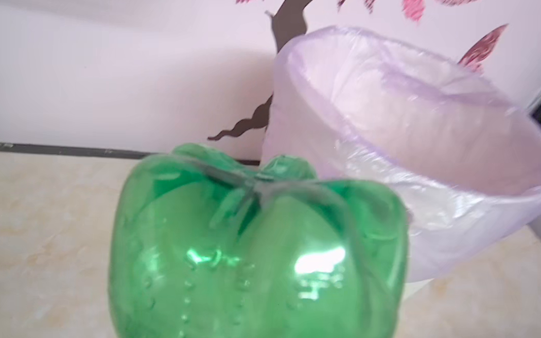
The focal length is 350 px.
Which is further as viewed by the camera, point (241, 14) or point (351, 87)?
point (241, 14)

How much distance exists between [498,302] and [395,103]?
15.49 inches

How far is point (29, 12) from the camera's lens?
18.37 inches

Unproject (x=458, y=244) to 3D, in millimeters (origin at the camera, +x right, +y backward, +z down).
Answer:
(146, -298, 58)

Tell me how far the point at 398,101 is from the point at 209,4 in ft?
1.00

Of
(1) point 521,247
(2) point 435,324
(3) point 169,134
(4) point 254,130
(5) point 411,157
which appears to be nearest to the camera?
(5) point 411,157

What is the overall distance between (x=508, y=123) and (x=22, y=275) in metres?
0.60

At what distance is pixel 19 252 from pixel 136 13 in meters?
0.37

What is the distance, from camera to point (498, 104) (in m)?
0.43

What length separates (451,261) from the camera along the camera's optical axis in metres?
0.32

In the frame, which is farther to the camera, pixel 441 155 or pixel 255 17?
pixel 255 17

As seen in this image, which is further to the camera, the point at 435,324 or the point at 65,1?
the point at 435,324

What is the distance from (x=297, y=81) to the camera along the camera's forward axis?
1.061 ft

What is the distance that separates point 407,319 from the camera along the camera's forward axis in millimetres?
553

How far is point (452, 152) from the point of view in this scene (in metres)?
0.47

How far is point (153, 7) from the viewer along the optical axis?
0.52m

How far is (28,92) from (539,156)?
2.196 feet

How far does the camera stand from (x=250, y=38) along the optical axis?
0.60m

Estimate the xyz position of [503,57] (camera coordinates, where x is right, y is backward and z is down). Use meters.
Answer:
(0.447, -0.795, -0.197)

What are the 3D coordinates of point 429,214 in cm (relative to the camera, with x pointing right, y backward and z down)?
(11.5, -27.8, 3.3)

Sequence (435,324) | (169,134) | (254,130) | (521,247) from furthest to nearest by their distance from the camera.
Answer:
(521,247)
(254,130)
(169,134)
(435,324)

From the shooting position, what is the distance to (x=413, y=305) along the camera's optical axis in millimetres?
577

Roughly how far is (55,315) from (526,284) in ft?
2.60
